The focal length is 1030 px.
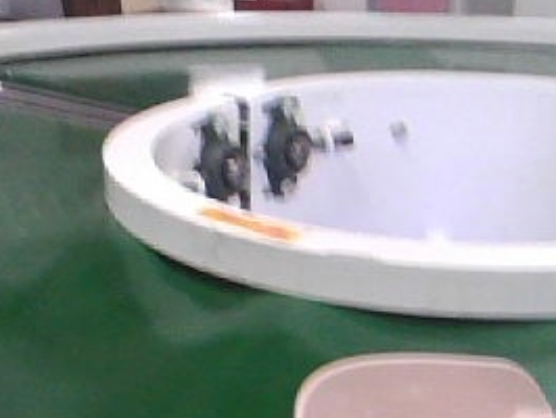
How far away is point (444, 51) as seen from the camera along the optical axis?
5.344ft

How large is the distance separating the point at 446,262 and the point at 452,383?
0.148 metres

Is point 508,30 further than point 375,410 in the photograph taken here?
Yes

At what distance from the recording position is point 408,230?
1181 millimetres

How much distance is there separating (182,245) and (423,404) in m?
0.268

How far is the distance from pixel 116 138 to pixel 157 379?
368mm

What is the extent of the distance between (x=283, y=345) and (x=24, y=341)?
0.148 m

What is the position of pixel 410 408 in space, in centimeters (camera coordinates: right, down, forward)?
(6.0, 9.1, 46.6)

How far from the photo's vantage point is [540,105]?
3.775 feet

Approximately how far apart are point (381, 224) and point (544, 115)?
0.218 metres

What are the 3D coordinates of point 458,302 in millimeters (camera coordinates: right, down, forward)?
(108, 56, 617)

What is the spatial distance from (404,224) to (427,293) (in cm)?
56.6

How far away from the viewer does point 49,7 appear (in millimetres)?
2049

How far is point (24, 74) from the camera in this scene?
137.2cm

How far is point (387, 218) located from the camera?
117.8cm

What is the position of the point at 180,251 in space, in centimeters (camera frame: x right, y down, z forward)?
(-6.6, 2.9, 69.8)

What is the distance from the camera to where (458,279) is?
0.613 m

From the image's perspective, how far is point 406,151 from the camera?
1179 millimetres

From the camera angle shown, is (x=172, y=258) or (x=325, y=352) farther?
(x=172, y=258)

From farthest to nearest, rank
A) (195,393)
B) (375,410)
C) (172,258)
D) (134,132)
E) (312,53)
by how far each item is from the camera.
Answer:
(312,53) → (134,132) → (172,258) → (195,393) → (375,410)

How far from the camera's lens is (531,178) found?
3.802 ft

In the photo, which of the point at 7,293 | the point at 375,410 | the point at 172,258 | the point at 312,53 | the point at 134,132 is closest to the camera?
the point at 375,410

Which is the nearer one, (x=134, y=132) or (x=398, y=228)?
(x=134, y=132)
